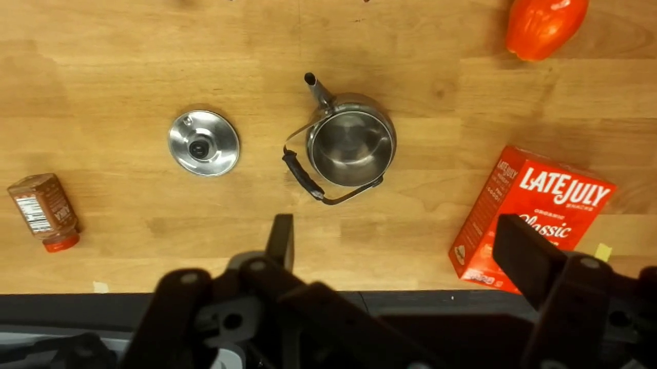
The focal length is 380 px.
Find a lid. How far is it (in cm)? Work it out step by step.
Pixel: (218, 135)
Edge pixels: (168, 143), (239, 143)
Apparent size = 239 - 168 = 71 px
Actual size: about 9.5 cm
Distance = focal length * actual size / apparent size = 380 * 9.5 / 71 = 50.8 cm
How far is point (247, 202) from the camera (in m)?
0.56
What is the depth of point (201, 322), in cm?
10.1
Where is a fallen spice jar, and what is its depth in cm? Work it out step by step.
Pixel: (44, 210)
Edge pixels: (28, 176), (68, 248)
Apparent size = sqrt((68 - 28)^2 + (248 - 176)^2) = 82 px
Actual size: about 11.3 cm
Distance = focal length * actual size / apparent size = 380 * 11.3 / 82 = 52.4 cm
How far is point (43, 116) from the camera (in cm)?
50.0
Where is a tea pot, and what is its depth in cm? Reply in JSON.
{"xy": [354, 149], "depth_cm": 52.4}
